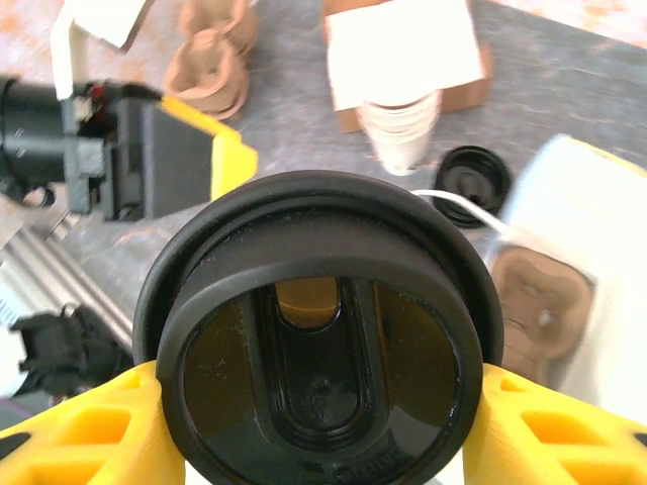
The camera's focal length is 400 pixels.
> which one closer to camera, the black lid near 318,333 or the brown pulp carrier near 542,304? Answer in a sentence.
Comparing the black lid near 318,333 and the brown pulp carrier near 542,304, the smaller distance from the camera belongs to the black lid.
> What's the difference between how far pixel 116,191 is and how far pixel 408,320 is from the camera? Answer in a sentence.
From the camera, pixel 116,191 is more distant than pixel 408,320 by 4.8 inches.
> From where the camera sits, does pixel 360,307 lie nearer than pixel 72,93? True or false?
True
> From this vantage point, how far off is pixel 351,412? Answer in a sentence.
Pixel 351,412 is at a depth of 3.5 inches.
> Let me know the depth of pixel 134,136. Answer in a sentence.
Pixel 134,136 is at a depth of 7.7 inches.
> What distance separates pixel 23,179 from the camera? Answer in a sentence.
Relative to the camera, pixel 23,179 sits at a depth of 8.6 inches.
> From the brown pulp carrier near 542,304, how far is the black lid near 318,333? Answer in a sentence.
Between the brown pulp carrier near 542,304 and the black lid near 318,333, the distance is 16.7 inches.
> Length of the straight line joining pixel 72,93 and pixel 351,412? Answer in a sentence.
Pixel 72,93 and pixel 351,412 are 8.3 inches apart.
